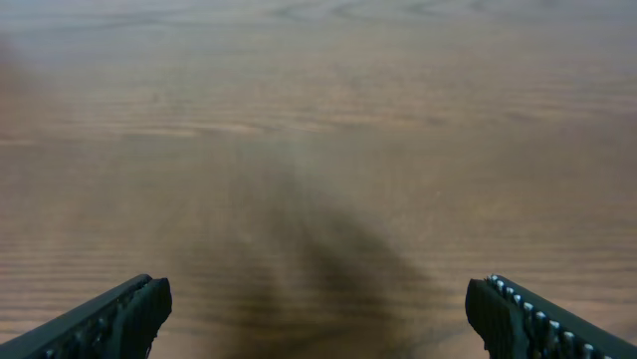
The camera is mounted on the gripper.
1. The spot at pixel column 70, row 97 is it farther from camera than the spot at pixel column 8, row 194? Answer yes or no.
yes
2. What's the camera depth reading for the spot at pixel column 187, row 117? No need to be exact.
~330 millimetres
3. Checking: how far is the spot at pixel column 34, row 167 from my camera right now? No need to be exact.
~292 millimetres
